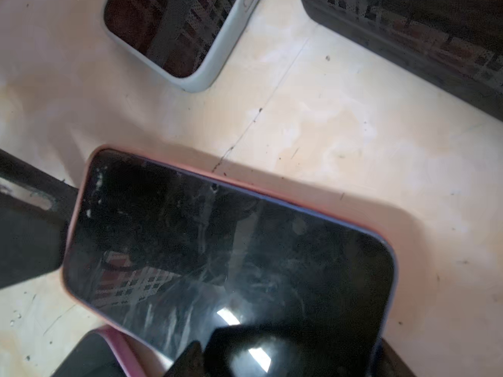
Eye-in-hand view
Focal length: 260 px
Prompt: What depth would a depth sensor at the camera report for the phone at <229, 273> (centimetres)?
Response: 10

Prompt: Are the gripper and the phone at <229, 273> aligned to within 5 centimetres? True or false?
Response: true

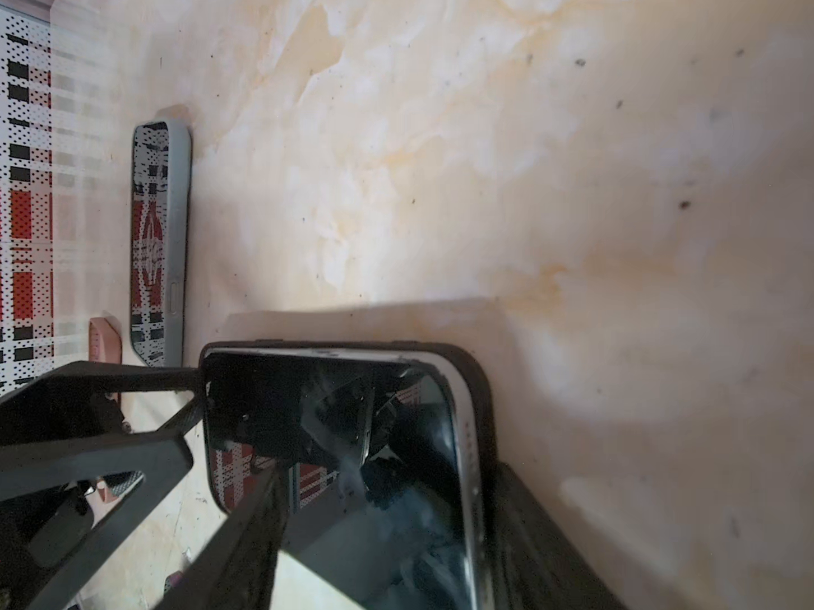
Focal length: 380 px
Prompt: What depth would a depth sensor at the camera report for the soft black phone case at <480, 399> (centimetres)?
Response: 9

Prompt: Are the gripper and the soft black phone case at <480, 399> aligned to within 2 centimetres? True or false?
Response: false

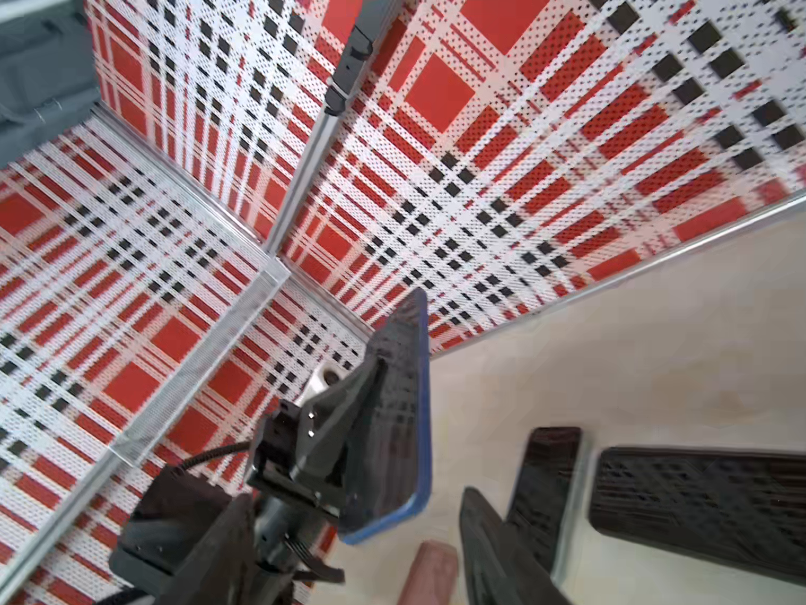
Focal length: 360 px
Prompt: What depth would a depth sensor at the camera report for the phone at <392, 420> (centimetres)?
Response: 19

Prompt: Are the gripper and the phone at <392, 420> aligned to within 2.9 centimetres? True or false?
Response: false

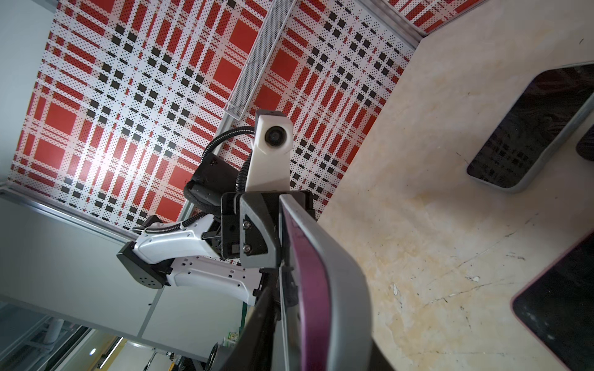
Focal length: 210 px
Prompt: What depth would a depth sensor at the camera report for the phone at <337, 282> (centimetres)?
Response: 6

